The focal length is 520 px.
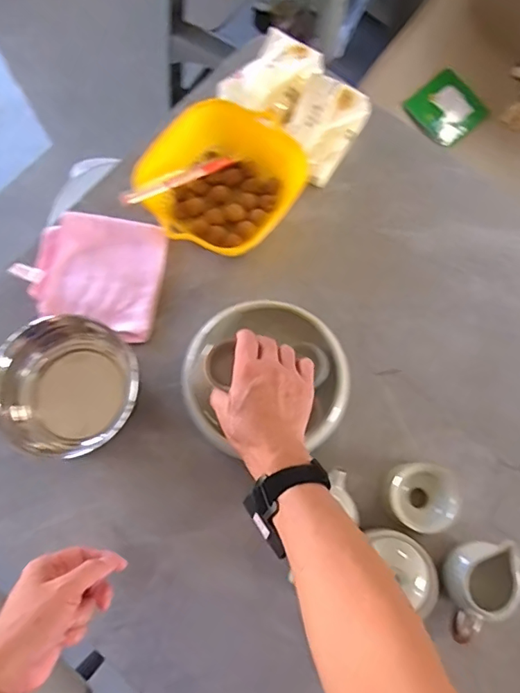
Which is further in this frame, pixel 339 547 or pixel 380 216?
pixel 380 216

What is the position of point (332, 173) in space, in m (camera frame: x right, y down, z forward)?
(0.103, -0.245, 0.733)

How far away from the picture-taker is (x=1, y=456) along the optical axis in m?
0.610

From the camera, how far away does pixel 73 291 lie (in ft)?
2.221

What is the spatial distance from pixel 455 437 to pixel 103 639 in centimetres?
47.8

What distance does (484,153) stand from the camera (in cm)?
110.4

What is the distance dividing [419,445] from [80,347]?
1.400 feet

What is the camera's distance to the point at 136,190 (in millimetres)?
649

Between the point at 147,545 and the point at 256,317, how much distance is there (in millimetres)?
306

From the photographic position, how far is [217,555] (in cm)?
62.8

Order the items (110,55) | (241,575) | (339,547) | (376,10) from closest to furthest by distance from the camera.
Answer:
(339,547) < (241,575) < (376,10) < (110,55)

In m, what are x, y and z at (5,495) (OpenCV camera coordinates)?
(-0.302, 0.177, 0.614)

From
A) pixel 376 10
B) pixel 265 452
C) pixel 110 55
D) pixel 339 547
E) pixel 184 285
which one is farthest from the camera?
pixel 110 55

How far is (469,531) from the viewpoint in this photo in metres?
0.601

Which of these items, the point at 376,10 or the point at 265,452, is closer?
the point at 265,452

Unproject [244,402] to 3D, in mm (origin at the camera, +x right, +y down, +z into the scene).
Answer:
(-15, 55, 505)

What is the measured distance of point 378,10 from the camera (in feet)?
4.504

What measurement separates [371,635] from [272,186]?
559 millimetres

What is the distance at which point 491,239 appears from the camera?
2.337ft

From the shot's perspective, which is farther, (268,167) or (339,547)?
(268,167)

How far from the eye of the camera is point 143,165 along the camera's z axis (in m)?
0.659

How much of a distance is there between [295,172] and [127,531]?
19.82 inches

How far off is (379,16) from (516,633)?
1.449 m
